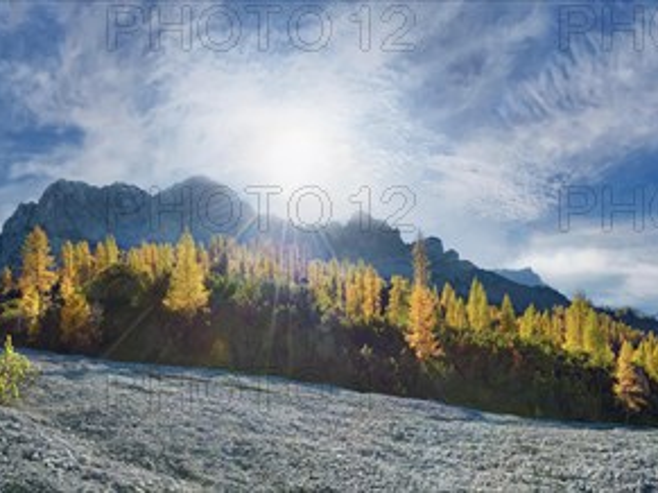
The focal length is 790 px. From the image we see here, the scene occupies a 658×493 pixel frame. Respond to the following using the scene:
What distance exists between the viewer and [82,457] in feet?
87.9

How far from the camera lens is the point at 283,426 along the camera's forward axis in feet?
132

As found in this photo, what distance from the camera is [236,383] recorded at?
201 feet

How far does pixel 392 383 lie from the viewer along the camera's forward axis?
3032 inches

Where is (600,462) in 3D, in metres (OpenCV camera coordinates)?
(13.79, 10.98, 39.93)

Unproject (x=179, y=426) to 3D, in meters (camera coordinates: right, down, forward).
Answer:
(-6.72, 8.10, 35.33)

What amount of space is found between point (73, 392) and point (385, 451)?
16.6 meters

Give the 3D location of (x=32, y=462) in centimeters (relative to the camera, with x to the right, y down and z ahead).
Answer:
(-946, 690, 2506)

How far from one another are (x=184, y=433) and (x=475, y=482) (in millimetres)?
12510

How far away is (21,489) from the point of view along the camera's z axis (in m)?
22.3

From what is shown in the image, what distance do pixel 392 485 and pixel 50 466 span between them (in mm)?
12499

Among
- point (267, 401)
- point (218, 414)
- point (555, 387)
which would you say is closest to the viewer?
point (218, 414)

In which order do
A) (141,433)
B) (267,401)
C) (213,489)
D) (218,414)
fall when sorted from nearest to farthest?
(213,489)
(141,433)
(218,414)
(267,401)

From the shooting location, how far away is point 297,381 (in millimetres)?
73682

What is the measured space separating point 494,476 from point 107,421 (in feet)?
55.1

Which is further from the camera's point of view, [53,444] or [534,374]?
[534,374]

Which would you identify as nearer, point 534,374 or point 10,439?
point 10,439

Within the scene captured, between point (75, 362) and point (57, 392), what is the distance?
27407 millimetres

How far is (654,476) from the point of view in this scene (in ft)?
123

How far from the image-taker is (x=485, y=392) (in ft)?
254

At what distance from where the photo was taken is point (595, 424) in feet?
226

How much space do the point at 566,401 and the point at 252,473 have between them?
53525 mm

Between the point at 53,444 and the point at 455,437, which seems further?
the point at 455,437
